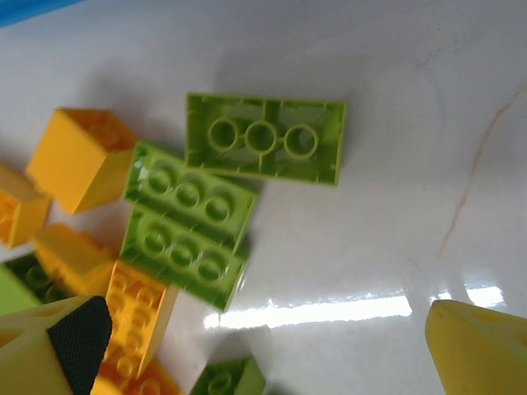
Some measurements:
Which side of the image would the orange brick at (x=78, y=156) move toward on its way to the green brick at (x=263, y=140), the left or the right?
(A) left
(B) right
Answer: B
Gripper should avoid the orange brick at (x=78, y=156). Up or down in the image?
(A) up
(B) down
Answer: B
